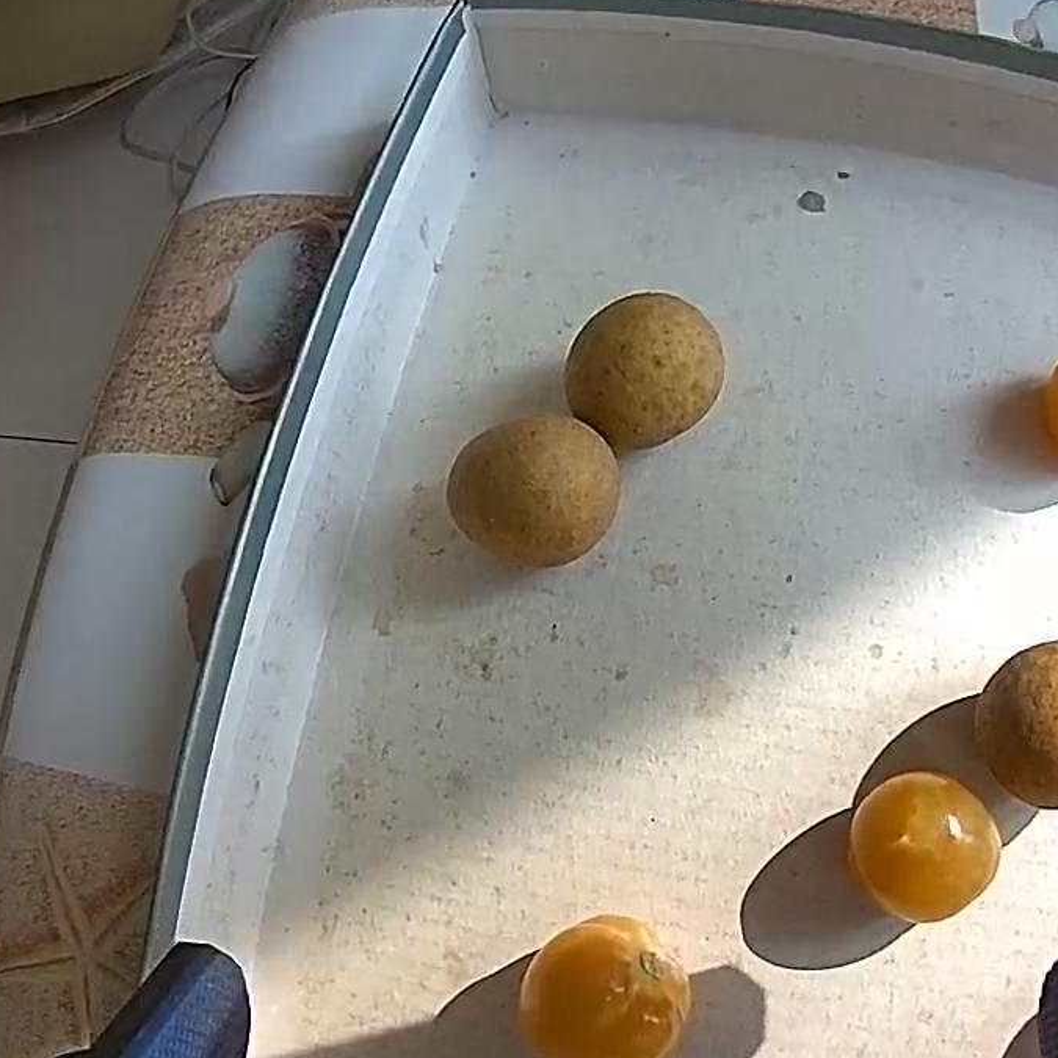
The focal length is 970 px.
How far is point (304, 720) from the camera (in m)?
0.163
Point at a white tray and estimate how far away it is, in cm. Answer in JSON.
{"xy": [445, 753], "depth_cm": 16.0}
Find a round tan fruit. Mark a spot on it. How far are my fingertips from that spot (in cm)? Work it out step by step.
Where the fingertips would meet: pixel (640, 926), depth ≈ 13.1 cm
Round tan fruit: pixel (533, 491), depth ≈ 14.3 cm
Forward = object depth - fingertip depth = 14.3 - 13.1 = 1.2 cm
Right of the fingertips ≈ -1.6 cm
Down from the fingertips ≈ -6.2 cm
Straight-line distance = sqrt(forward^2 + right^2 + down^2) = sqrt(1.2^2 + (-1.6)^2 + (-6.2)^2) = 6.5 cm
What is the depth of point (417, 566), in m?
0.168
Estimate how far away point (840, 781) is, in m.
0.153
